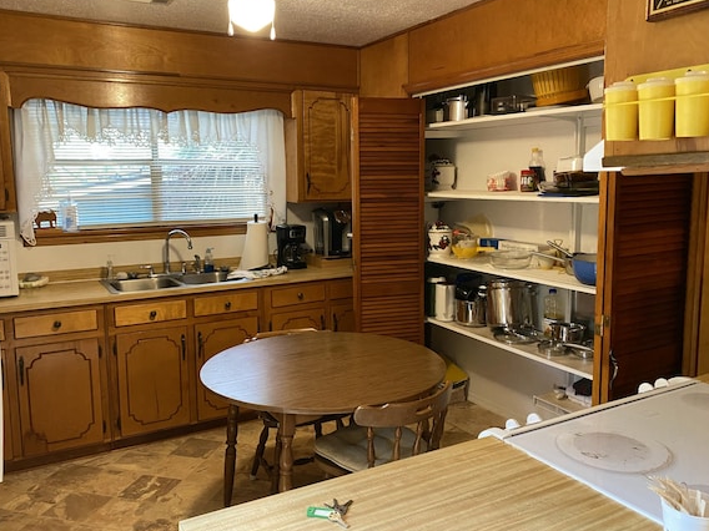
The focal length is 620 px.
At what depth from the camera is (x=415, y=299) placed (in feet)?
12.6

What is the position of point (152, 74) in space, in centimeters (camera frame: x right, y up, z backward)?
(-119, 113, -365)

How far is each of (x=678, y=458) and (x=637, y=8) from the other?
1.00 metres

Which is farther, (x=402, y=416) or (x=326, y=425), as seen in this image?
(x=326, y=425)

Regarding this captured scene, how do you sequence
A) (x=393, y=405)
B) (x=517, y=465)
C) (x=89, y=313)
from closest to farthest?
(x=517, y=465)
(x=393, y=405)
(x=89, y=313)

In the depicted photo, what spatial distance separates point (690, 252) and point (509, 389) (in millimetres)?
1515

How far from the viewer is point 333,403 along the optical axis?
212 cm

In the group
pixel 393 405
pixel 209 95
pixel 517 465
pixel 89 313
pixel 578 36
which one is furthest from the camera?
pixel 209 95

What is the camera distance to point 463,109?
3.65 m

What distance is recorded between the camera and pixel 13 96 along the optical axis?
3.33 m

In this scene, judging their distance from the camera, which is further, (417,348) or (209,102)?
(209,102)

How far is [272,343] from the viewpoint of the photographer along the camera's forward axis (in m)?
2.84

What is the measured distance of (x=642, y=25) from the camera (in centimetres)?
124

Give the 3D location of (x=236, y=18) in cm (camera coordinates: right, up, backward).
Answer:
(-43, 91, -227)

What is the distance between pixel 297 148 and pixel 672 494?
338 cm

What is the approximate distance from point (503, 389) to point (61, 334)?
260cm

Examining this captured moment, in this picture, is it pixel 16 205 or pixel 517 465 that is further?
pixel 16 205

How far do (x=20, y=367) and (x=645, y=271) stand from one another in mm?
2992

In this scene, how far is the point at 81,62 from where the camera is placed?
136 inches

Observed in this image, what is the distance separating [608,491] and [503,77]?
2354 mm

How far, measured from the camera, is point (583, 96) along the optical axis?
305 cm

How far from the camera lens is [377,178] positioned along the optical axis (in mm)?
3658

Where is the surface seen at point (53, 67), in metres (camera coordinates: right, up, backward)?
(-1.66, 1.09, -3.40)
